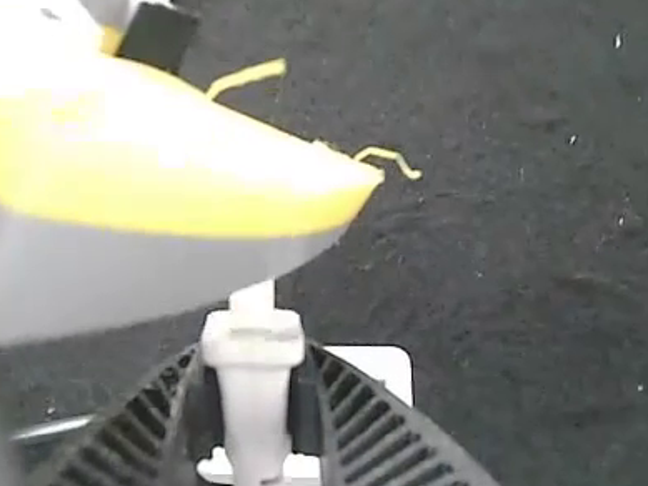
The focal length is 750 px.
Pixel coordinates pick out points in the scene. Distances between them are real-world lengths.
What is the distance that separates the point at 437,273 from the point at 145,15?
0.11 metres

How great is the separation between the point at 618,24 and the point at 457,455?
18.8 cm

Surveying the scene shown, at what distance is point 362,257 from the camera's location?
20.6 centimetres

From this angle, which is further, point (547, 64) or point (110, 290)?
point (547, 64)

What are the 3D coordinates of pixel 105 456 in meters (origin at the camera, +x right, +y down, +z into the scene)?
(-0.028, 0.028, 0.097)

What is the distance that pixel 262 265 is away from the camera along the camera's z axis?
85 millimetres

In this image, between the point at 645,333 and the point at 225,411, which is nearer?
the point at 225,411

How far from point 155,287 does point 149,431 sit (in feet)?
0.12

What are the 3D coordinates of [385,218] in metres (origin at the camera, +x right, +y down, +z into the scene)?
(0.017, -0.007, 0.210)

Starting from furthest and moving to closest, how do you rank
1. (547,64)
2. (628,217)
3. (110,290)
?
(547,64) → (628,217) → (110,290)

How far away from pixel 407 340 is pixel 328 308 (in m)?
0.02

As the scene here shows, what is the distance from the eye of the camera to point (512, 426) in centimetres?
18.8

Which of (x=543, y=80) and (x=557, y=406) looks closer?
(x=557, y=406)

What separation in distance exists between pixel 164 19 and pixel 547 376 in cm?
12.9

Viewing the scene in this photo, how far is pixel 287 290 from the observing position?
0.657 ft

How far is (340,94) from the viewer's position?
0.23m

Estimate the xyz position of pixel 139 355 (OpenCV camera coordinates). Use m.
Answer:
(-0.048, 0.029, 0.193)

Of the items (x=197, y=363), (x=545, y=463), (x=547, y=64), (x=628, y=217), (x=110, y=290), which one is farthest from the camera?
(x=547, y=64)

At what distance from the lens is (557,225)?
21.1 cm

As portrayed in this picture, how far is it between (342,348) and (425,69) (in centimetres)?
9.3

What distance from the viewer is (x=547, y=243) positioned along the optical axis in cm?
20.9

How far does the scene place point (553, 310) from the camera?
0.20 metres

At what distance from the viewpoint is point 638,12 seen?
24.3cm
